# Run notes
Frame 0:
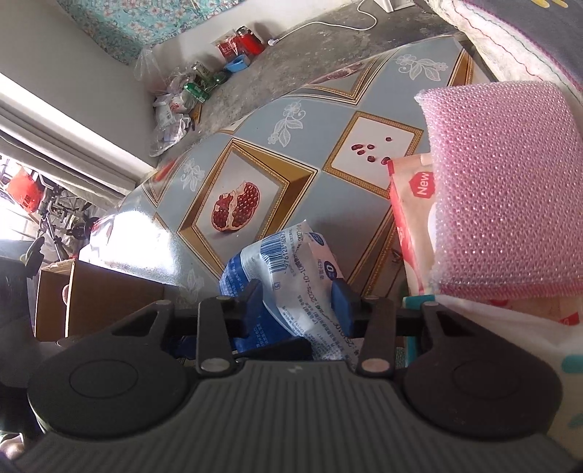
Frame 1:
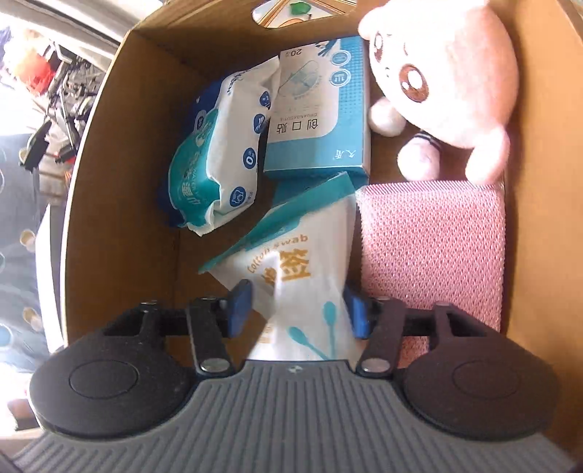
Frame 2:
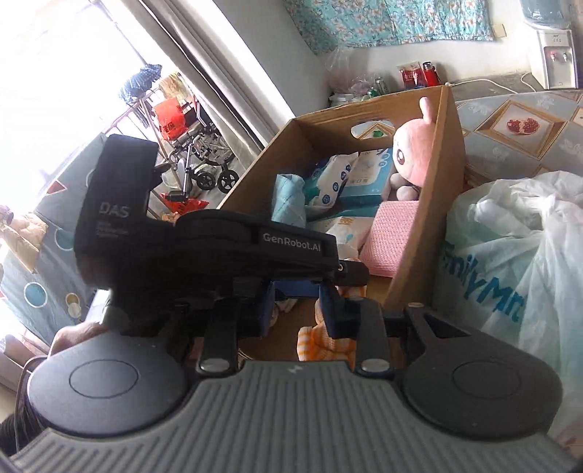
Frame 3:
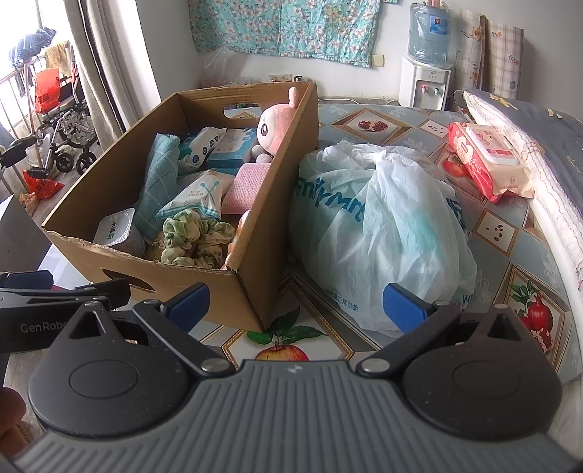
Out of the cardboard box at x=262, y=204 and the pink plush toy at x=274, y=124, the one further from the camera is the pink plush toy.
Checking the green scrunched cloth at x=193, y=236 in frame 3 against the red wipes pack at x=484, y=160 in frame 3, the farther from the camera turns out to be the red wipes pack.
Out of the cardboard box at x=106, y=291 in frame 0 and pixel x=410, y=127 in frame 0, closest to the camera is pixel x=410, y=127 in frame 0.
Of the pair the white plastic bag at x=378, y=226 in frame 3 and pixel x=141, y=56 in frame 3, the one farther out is pixel x=141, y=56 in frame 3.
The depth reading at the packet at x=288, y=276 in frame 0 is 13.0cm.
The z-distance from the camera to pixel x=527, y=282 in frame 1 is 8.2cm.
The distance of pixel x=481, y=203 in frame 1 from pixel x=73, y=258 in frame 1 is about 21.4cm.
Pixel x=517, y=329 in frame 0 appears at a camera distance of 7.1cm.
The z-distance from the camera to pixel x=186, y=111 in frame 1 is 19.0cm.
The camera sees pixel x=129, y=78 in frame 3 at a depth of 128.0cm.
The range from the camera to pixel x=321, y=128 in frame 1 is 14.1cm.
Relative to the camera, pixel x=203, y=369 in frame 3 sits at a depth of 5.1cm.
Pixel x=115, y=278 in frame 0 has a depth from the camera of 23.5cm.
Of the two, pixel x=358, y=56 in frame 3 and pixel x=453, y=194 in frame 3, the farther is pixel x=358, y=56 in frame 3.
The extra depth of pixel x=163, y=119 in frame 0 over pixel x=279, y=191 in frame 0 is 119.4cm.
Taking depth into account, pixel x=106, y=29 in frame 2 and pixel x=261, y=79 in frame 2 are 217.8cm apart.
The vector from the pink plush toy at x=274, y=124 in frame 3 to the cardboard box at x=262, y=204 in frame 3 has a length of 22.0cm.
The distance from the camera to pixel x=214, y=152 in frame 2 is 210.3cm.
